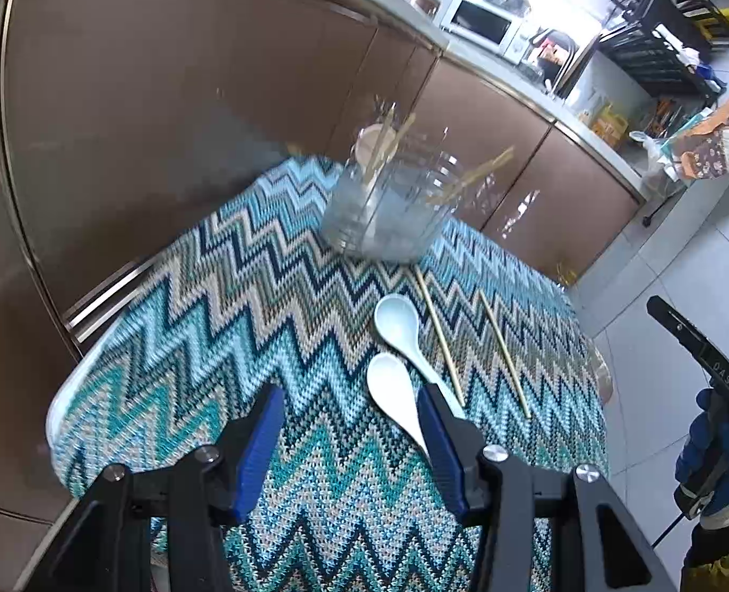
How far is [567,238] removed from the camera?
3.459 ft

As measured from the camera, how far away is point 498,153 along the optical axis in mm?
1002

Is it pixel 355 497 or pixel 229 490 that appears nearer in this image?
pixel 229 490

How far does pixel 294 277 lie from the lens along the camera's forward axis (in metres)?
0.323

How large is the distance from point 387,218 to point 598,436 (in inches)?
16.14

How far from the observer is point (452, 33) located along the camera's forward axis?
117.6 centimetres

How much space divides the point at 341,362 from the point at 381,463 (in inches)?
3.70

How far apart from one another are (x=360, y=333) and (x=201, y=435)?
17.3 cm

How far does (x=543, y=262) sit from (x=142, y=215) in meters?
1.277

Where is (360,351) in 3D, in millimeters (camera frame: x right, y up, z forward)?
(-4, -51, 296)

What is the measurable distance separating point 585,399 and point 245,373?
448mm

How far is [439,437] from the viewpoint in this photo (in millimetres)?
89

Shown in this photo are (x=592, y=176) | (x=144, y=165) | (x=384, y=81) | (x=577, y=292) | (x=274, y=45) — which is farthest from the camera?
(x=577, y=292)

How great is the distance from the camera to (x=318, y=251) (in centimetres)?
36.6

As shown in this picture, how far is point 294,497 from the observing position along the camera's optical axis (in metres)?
0.189

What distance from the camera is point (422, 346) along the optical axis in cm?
33.1

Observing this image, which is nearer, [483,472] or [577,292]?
[483,472]

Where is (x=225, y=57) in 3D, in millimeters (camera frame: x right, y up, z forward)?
(-130, 231, 233)

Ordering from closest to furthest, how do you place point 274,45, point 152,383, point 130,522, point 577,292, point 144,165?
point 130,522
point 152,383
point 144,165
point 274,45
point 577,292

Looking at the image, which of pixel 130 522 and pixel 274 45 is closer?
pixel 130 522

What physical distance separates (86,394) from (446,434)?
23.1 centimetres

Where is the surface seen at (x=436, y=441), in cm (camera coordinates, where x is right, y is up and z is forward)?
(2.2, -4.4, 9.1)

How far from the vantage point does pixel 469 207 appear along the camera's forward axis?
116.7cm
